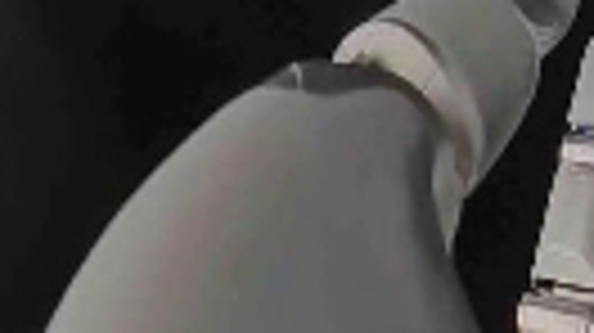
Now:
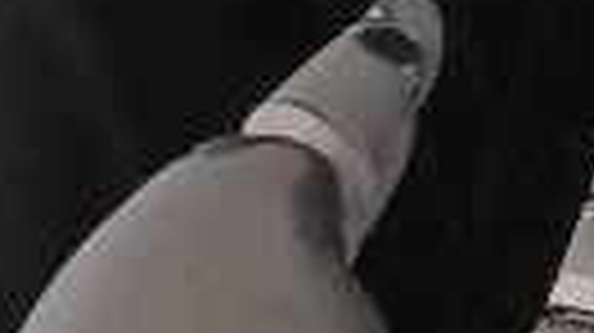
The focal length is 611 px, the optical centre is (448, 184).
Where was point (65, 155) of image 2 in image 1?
[1, 165]
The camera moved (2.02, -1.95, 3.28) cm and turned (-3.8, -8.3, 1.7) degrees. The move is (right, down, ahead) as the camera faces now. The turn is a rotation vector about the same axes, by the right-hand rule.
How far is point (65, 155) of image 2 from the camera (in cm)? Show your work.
Match in image 1: (1, 165)
Lens distortion: too large to triangulate
Depth by eye ≈ 66.5 cm
